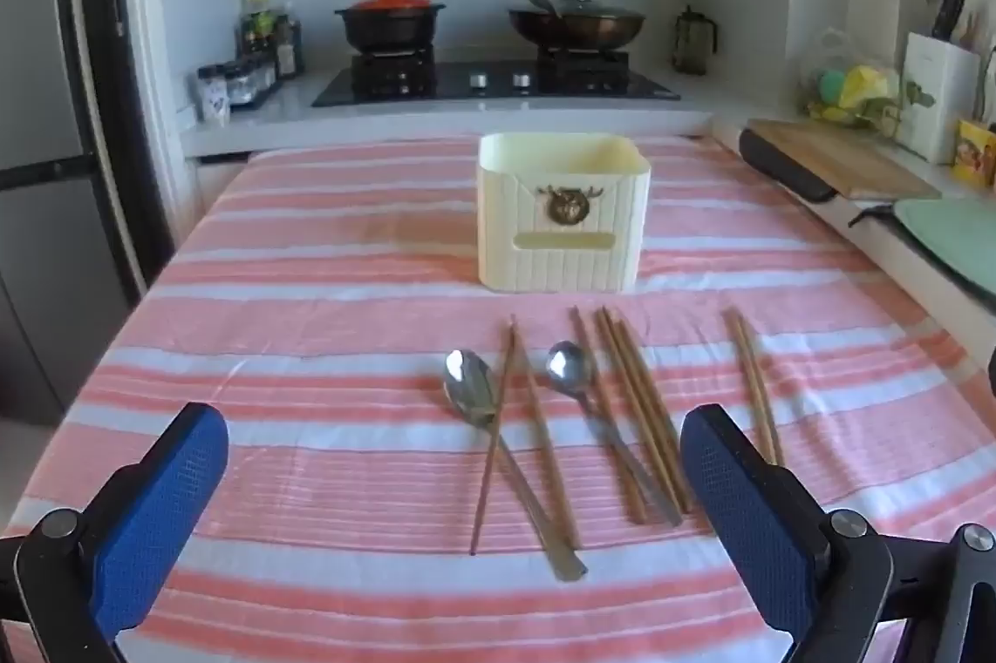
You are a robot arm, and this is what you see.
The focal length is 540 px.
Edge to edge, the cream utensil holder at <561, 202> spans 6.2 in.
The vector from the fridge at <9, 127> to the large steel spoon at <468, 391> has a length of 43.0 in.
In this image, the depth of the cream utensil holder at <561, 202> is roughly 18.8 in.
